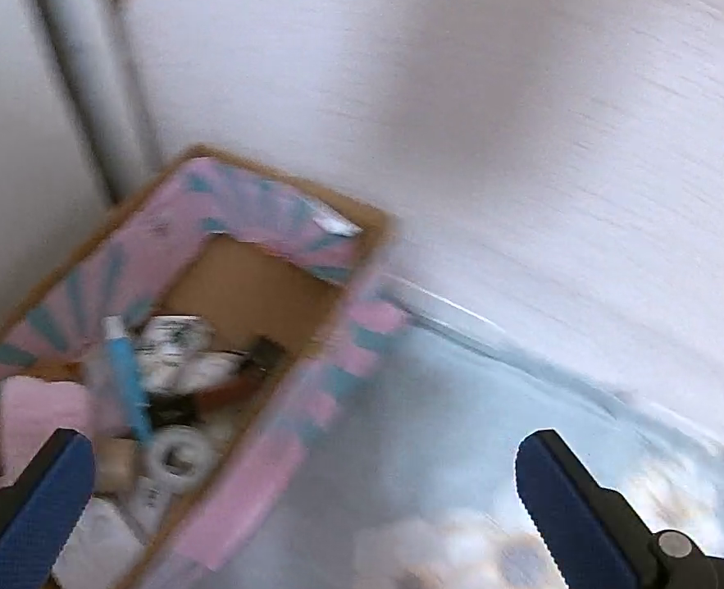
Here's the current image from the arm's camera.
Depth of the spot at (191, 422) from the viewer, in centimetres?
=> 29.4 centimetres
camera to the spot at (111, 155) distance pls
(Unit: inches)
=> 13.7 inches
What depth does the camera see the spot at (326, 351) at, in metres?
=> 0.298 metres
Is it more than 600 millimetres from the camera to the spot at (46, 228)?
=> No
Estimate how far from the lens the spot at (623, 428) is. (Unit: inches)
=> 13.7 inches
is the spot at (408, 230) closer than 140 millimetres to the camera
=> No
